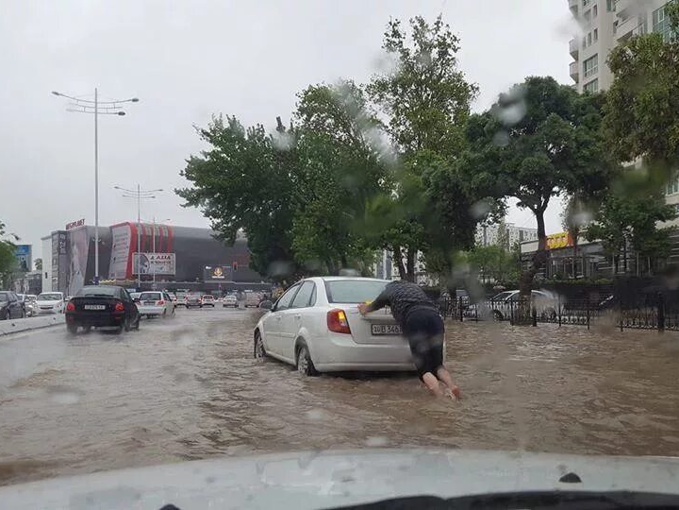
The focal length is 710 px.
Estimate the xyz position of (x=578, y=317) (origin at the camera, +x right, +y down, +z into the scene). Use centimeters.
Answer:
(683, 179, 2023)

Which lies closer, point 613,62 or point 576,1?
point 613,62

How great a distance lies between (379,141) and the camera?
107ft

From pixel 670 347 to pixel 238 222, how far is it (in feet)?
88.6

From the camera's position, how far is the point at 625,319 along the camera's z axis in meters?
18.3

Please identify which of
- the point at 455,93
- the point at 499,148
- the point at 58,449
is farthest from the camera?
the point at 455,93

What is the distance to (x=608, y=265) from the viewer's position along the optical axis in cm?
3616

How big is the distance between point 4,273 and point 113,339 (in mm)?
37588

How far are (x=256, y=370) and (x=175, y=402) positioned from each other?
8.27 ft

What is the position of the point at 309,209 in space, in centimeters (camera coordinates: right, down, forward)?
(-127, -196, 3065)

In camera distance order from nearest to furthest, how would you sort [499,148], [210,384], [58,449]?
[58,449] < [210,384] < [499,148]

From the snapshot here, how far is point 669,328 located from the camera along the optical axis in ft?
54.8

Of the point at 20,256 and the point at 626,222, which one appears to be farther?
the point at 20,256

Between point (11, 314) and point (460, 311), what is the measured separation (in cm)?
1915

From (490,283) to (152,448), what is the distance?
39.9m

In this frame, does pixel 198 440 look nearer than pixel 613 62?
Yes

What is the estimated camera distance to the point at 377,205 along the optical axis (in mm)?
27362

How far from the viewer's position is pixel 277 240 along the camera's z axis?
39.7 meters

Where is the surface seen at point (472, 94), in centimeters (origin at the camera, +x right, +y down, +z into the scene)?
(586, -702, 3122)

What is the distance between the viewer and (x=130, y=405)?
7.38 m

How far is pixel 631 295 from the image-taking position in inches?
762

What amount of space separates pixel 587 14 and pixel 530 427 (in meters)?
33.8

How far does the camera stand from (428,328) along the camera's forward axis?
726 cm
